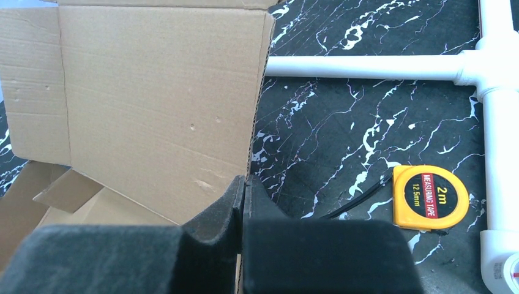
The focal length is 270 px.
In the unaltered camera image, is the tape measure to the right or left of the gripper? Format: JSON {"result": "right"}
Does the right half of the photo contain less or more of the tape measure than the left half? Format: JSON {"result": "more"}
